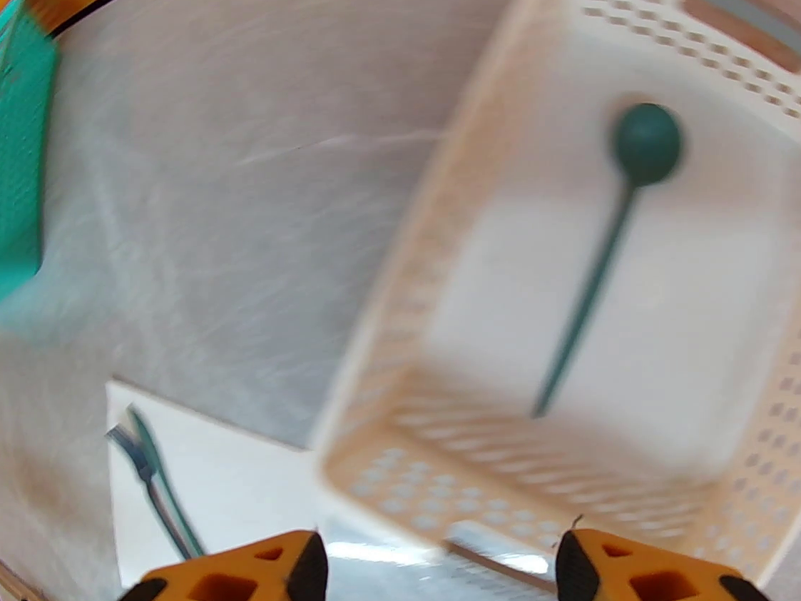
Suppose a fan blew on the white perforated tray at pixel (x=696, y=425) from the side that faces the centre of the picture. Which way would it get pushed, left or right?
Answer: Right
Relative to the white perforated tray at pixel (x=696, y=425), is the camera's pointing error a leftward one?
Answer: Yes
